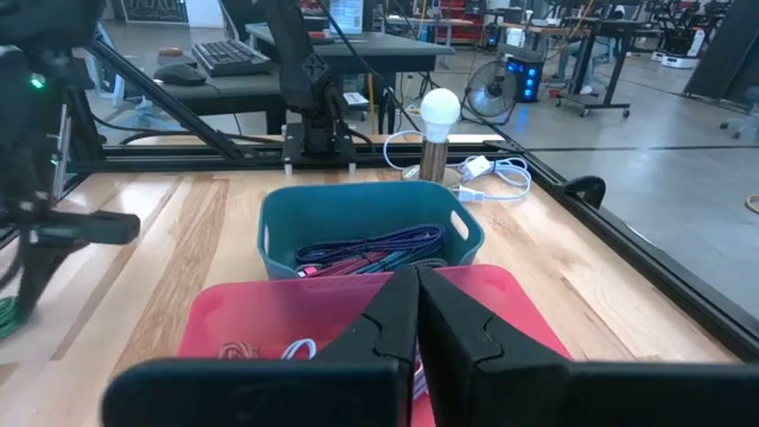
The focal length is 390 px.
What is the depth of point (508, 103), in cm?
347.5
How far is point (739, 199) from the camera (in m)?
2.499
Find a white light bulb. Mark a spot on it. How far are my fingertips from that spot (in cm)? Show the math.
Where the fingertips would meet: at (417, 279), depth ~ 10.9 cm
White light bulb: at (441, 106), depth ~ 53.8 cm
Forward = object depth - fingertip depth = 53.8 - 10.9 = 42.9 cm
Right of the fingertips ~ 7.5 cm
Down from the fingertips ~ -16.9 cm
Straight-line distance = sqrt(forward**2 + right**2 + down**2) = sqrt(42.9**2 + 7.5**2 + (-16.9)**2) = 46.7 cm
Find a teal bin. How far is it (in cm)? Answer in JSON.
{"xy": [314, 214], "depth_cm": 42.3}
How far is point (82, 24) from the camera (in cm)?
30.1
